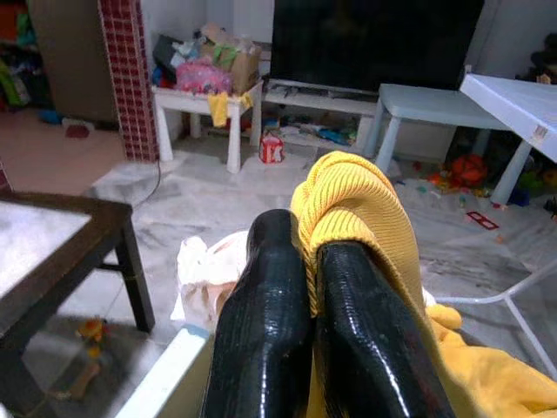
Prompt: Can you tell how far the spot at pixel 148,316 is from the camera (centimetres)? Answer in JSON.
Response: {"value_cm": 103.4}

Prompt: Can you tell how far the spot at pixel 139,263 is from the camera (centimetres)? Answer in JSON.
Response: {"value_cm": 94.6}

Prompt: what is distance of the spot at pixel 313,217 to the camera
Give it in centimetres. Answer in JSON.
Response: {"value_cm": 8.2}

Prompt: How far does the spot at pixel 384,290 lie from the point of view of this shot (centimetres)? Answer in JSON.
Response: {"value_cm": 6.2}

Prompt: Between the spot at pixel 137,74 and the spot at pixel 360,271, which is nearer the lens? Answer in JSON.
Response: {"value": "spot at pixel 360,271"}

